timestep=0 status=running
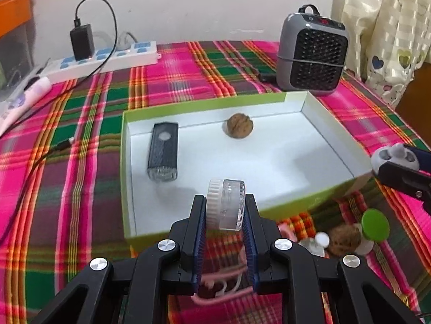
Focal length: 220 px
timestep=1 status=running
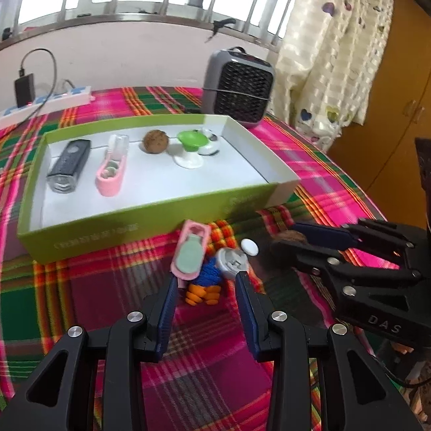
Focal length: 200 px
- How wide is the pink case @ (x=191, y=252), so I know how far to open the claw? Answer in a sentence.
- I'd put it at 19 millimeters.
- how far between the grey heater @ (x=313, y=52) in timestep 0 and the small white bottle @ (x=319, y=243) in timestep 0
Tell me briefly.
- Just about 265 millimeters.
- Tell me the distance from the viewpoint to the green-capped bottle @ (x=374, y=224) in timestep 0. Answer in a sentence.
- I'd say 154 millimeters.
